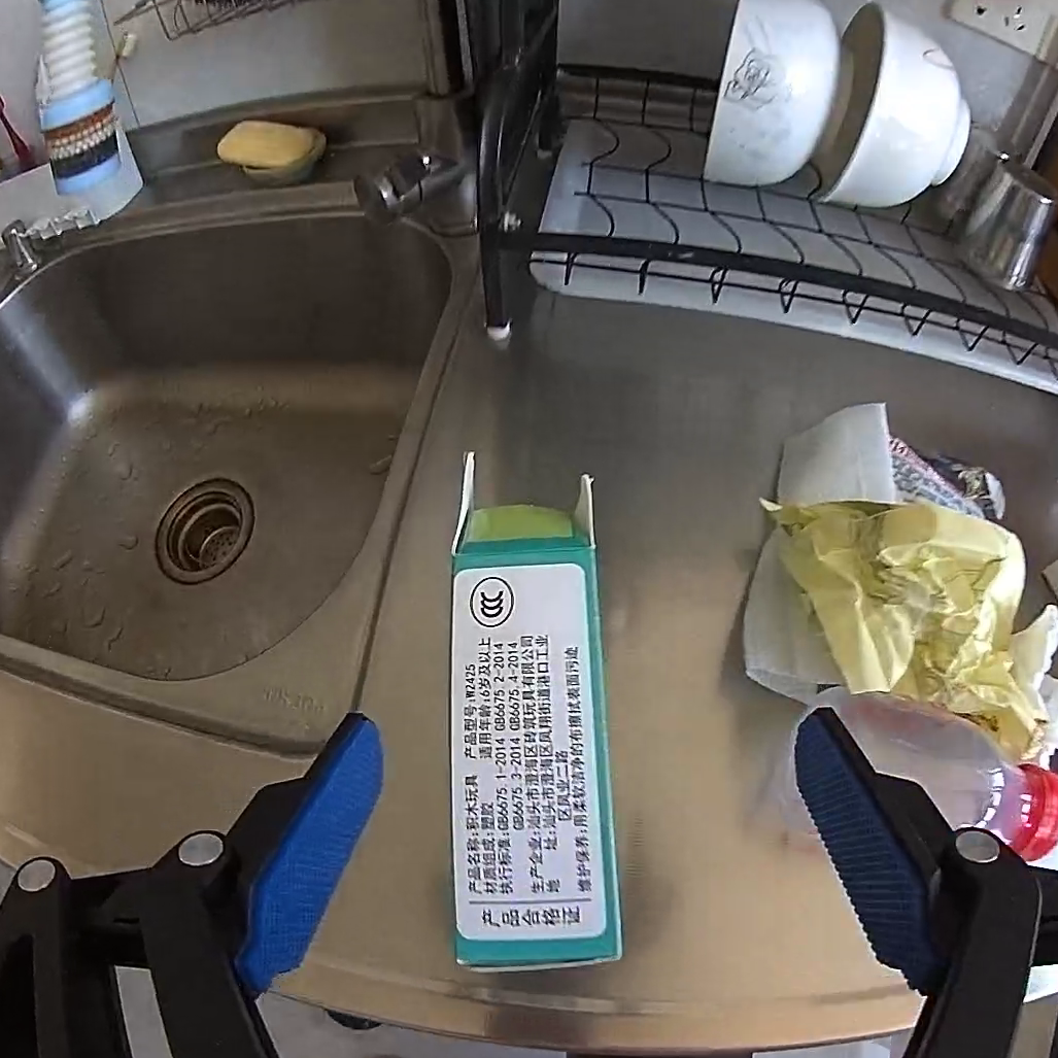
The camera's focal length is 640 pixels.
<question>Find a sink. Give the pixel, then the depth in centimetres.</question>
<answer>column 161, row 466, 55 centimetres</answer>
<question>Where in the image can you see the brushed steel bench?</question>
<answer>column 677, row 384</answer>
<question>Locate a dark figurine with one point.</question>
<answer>I can't spot any dark figurine.</answer>
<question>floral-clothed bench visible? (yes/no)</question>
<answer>no</answer>
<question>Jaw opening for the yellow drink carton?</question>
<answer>The camera can't see the yellow drink carton from here.</answer>
<question>Give the pixel coordinates of the teal carton.</question>
<answer>column 532, row 745</answer>
